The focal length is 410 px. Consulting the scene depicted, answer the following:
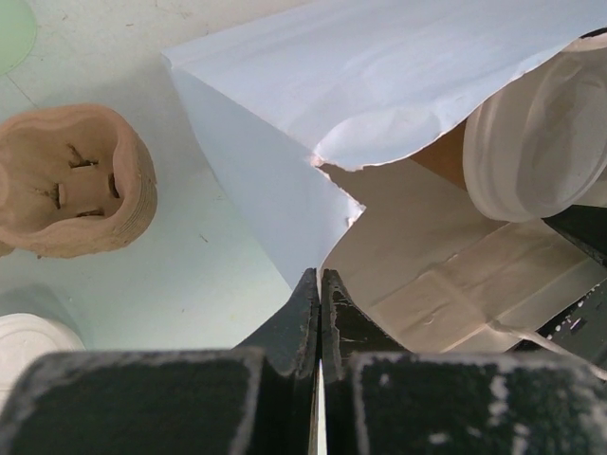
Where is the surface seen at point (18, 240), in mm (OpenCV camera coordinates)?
(-192, 9, 285)

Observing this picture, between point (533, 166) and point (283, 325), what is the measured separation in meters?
0.137

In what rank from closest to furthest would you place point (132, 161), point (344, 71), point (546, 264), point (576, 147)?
point (344, 71) → point (576, 147) → point (546, 264) → point (132, 161)

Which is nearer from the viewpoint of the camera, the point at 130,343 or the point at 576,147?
the point at 576,147

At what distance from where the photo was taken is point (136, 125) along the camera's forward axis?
15.44 inches

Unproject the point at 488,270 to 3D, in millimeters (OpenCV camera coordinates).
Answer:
(96, 22, 205)

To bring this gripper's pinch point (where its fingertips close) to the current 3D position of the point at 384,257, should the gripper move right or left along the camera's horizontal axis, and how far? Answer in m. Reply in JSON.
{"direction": "right", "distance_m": 0.042}

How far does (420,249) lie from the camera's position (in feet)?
0.779

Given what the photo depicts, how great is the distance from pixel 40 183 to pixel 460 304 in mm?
318

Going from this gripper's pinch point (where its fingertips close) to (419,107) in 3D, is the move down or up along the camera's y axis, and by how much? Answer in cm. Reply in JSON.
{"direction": "up", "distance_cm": 5.1}

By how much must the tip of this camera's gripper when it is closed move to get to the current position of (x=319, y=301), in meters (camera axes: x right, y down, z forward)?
(-0.003, 0.002, -0.039)

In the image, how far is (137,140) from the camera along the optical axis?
0.318 metres

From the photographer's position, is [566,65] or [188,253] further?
[188,253]

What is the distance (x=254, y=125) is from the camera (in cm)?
15.3

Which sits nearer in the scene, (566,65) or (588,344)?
(566,65)

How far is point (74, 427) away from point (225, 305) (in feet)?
1.095

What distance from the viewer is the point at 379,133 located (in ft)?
0.369

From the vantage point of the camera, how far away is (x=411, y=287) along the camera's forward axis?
212mm

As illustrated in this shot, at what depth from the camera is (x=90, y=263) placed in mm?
360

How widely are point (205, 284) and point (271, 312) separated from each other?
0.205 feet

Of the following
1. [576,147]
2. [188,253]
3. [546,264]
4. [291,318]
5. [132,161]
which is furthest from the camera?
[188,253]

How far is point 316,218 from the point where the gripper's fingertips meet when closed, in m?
0.033

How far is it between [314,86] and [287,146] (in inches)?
1.38

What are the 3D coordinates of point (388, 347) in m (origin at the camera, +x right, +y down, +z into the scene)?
(0.017, 0.023, 0.079)

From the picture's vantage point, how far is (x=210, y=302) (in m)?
0.357

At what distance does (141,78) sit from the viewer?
404 mm

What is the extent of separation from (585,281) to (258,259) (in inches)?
9.88
